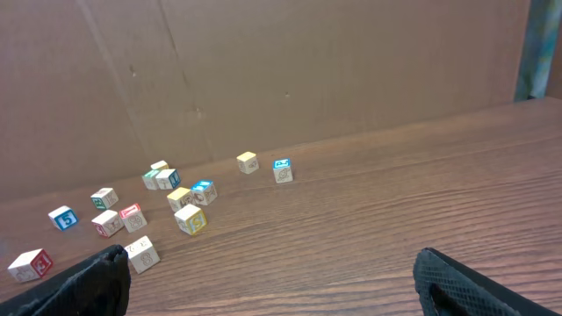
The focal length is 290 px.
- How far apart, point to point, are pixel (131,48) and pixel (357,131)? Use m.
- Approx. 0.484 meters.
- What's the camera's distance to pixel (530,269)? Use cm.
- Approx. 26.0 centimeters.
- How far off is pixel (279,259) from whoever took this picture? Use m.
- Approx. 0.338 meters.
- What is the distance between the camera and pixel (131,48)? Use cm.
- Approx. 54.2 centimeters.
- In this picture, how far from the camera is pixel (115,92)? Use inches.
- Approx. 22.9 inches.
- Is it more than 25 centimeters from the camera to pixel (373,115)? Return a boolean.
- True
